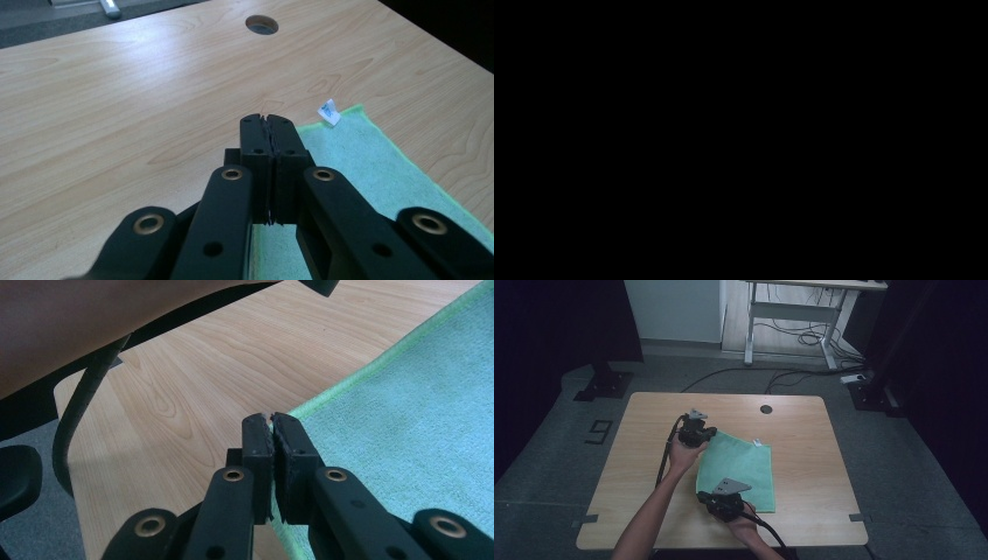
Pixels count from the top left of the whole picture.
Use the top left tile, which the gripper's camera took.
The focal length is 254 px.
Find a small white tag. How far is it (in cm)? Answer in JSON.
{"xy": [329, 111], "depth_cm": 28.7}
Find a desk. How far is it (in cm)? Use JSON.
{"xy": [116, 105], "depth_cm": 25.4}
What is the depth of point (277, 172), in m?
0.09
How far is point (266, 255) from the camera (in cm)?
19.4
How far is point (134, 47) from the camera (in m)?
0.30
